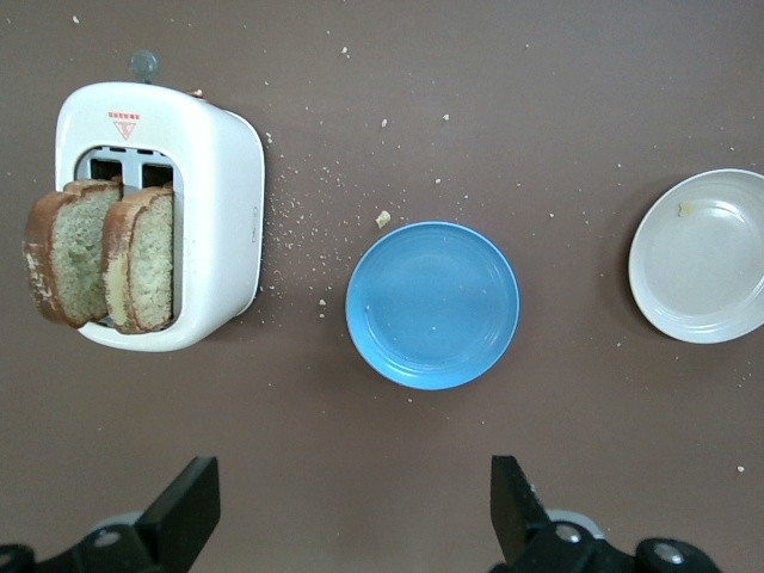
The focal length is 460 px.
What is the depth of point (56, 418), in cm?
58.7
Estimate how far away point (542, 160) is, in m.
0.516
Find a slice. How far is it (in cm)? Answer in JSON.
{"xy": [65, 223], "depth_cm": 32.0}
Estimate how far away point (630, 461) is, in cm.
59.3
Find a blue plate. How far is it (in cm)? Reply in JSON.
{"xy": [433, 297], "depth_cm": 54.5}
